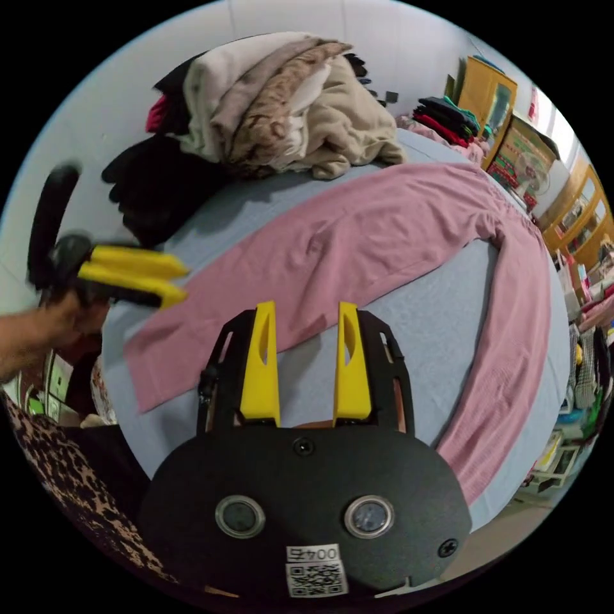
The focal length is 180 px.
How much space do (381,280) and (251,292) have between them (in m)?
0.179

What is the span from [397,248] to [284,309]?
7.59 inches

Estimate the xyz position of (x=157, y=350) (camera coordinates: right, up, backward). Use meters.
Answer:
(-0.243, -0.061, -0.223)

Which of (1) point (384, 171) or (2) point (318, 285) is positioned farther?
(1) point (384, 171)

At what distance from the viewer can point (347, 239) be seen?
0.252 meters

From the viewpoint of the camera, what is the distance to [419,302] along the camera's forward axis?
22.2 centimetres

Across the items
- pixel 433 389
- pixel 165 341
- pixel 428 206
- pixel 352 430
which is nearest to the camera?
pixel 352 430

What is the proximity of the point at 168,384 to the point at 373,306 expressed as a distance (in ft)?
1.041

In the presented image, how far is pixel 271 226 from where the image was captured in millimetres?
269

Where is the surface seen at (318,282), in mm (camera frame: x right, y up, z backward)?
(15, 40, -233)

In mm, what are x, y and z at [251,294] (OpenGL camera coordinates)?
(-78, 25, -238)

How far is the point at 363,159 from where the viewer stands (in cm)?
32.6

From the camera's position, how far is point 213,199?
33.5 cm

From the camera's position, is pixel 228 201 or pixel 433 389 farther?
pixel 228 201

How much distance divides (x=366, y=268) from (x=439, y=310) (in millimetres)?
124

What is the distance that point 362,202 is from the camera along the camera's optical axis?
0.276 m

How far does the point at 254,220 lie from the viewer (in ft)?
0.965

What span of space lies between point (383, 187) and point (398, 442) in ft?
1.354

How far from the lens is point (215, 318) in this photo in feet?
0.760

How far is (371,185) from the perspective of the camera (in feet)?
0.967

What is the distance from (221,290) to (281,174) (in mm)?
310

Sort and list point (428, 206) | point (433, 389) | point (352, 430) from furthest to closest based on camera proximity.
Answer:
point (428, 206) → point (433, 389) → point (352, 430)

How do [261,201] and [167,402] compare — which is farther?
[261,201]
